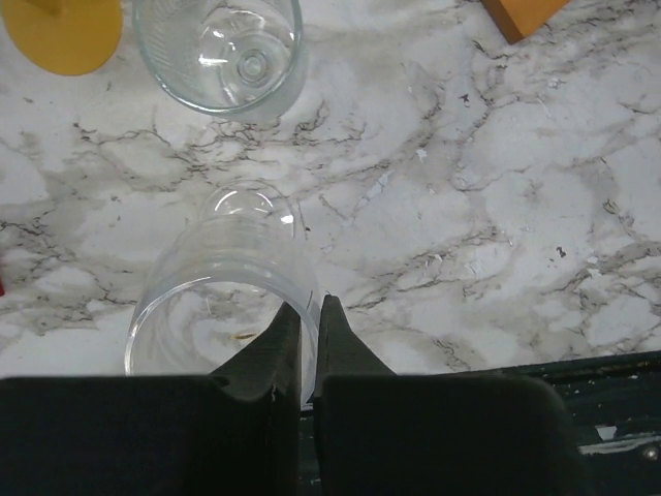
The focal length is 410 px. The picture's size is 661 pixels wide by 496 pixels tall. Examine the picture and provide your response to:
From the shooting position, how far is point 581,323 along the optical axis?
32.1cm

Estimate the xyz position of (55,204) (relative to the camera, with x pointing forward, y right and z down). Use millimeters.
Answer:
(287, -200, -35)

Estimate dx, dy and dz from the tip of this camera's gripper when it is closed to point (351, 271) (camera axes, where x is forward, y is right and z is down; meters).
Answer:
(0.156, 0.020, -0.005)

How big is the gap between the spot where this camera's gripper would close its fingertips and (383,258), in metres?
0.16

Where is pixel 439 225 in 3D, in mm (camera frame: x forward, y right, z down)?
(299, 78, -20)

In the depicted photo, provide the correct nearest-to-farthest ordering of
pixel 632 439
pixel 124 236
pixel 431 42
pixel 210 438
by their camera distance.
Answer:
1. pixel 210 438
2. pixel 431 42
3. pixel 124 236
4. pixel 632 439

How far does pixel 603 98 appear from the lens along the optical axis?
280mm

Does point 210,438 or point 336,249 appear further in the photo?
point 336,249

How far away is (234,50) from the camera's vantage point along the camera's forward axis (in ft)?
0.86

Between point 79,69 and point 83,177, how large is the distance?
71 millimetres

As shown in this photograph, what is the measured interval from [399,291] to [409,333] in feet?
0.12

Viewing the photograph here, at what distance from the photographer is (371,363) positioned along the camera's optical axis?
85 mm

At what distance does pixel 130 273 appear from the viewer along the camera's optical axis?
11.85 inches

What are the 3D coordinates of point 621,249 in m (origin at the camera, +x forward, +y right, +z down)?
(0.307, 0.220, -0.003)

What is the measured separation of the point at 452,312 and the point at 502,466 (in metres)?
0.30

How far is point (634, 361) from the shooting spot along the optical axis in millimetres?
330

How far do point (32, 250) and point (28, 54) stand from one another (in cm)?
13.4

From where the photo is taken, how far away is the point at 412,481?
0.03 metres

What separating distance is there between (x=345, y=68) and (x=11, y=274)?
11.26 inches

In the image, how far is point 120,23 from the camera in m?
0.26

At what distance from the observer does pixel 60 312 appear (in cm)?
30.7

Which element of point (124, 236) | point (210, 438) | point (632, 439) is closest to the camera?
point (210, 438)

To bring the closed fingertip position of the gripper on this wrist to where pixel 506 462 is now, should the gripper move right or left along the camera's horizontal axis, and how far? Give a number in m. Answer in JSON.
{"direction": "right", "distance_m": 0.019}

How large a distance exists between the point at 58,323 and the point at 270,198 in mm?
192

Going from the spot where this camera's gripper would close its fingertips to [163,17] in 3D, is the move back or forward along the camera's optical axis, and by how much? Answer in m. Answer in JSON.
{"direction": "forward", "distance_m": 0.022}

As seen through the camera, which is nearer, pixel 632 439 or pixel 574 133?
pixel 574 133

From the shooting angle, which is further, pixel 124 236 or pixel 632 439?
pixel 632 439
